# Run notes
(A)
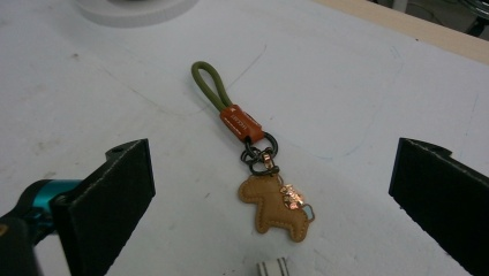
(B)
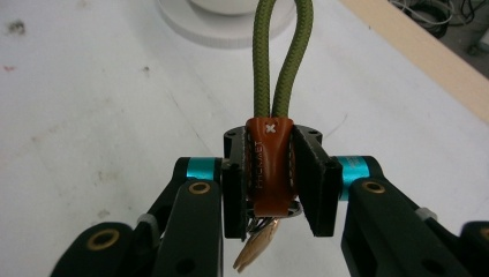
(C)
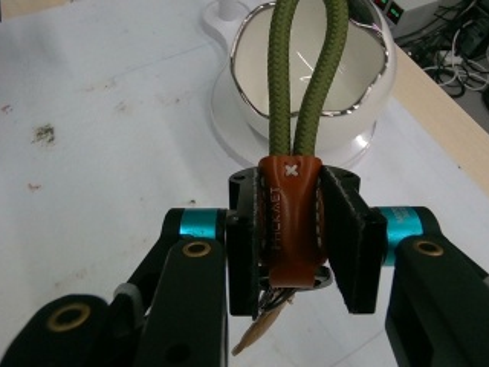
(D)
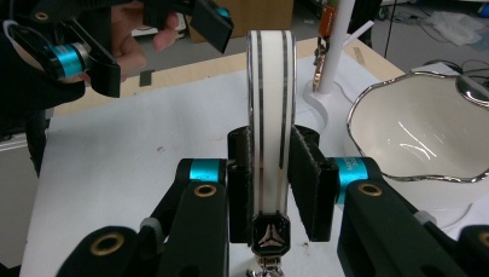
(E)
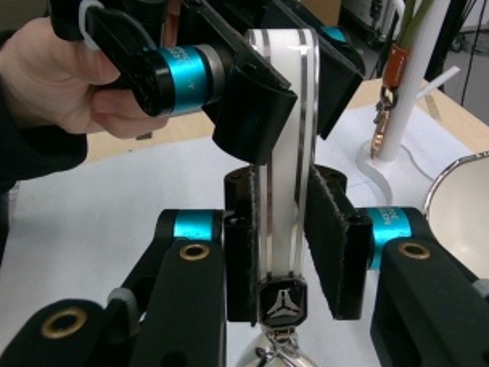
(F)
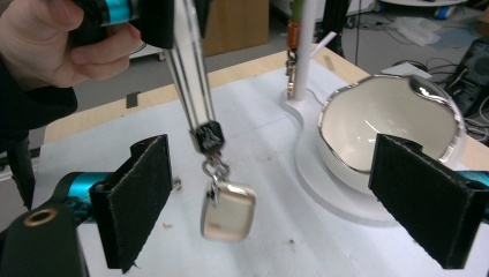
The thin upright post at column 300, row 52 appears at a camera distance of thirteen inches.
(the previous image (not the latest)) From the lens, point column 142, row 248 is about thirteen inches away.
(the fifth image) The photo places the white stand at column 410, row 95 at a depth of twelve inches.
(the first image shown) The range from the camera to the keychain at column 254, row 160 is eight inches.
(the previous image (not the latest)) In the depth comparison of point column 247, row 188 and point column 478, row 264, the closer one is point column 247, row 188.
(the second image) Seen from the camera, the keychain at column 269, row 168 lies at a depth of four inches.
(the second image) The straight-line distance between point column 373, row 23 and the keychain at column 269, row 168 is twelve inches.
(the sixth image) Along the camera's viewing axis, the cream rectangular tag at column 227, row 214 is six inches out.
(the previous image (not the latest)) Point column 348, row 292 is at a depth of three inches.
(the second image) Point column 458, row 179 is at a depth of nine inches.
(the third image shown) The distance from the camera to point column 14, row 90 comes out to thirteen inches.
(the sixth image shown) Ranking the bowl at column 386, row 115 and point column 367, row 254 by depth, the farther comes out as the bowl at column 386, row 115.
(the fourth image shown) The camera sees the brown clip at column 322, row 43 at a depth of fourteen inches.
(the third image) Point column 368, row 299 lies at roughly three inches from the camera.
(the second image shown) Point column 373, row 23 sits twelve inches from the camera.
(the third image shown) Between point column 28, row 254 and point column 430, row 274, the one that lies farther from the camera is point column 28, row 254.
